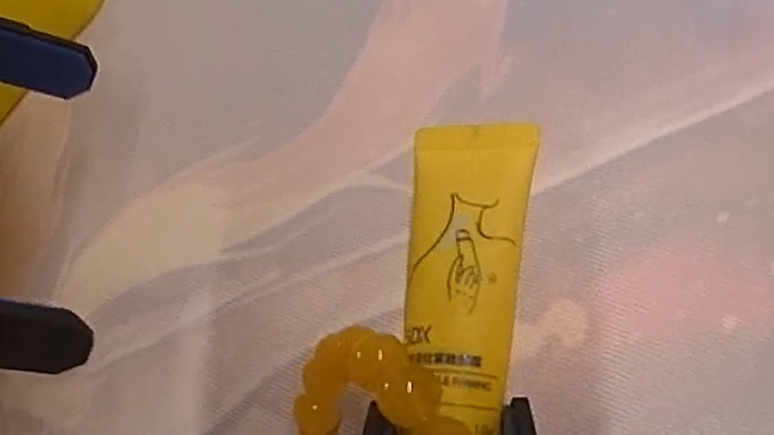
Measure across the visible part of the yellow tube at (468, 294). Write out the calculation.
True size ≈ 2.1 cm
Edge pixels: (407, 286), (514, 300)
Apparent size = √((514 - 407)² + (300 - 286)²) = 108 px
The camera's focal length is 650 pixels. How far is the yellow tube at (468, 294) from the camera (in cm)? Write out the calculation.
Depth = focal length × true size / apparent size = 650 × 2.1 / 108 = 12.6 cm
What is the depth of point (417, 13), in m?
0.23
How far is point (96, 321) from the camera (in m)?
0.19
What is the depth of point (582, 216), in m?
0.18
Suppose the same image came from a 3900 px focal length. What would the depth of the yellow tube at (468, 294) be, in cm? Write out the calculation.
Depth = focal length × true size / apparent size = 3900 × 2.1 / 108 = 75.8 cm
